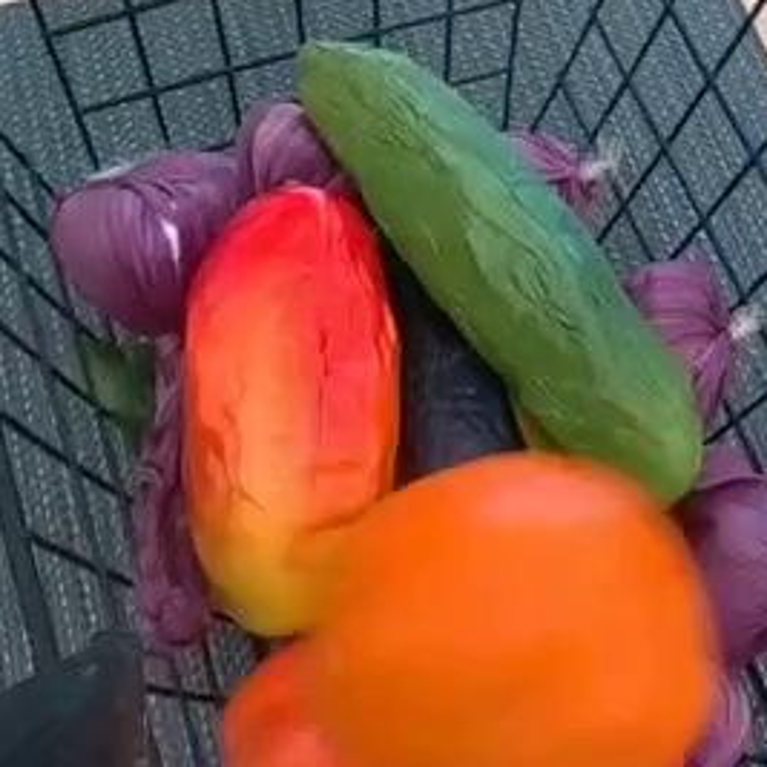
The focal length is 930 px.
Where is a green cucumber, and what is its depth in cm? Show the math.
Pixel: (492, 231)
Opposite edges: (441, 308), (573, 216)
Size in the image = √((573 - 441)² + (308 - 216)²) = 161 px
True size ≈ 3.9 cm
Distance = focal length · true size / size in the image = 930 · 3.9 / 161 = 22.5 cm
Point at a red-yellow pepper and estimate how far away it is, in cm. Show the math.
Pixel: (280, 389)
Opposite edges: (291, 188), (291, 633)
Size in the image = 633 - 188 = 445 px
True size ≈ 12.0 cm
Distance = focal length · true size / size in the image = 930 · 12.0 / 445 = 25.1 cm
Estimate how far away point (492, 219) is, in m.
0.223
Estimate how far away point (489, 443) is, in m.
0.240
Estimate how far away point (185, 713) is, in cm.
29.5
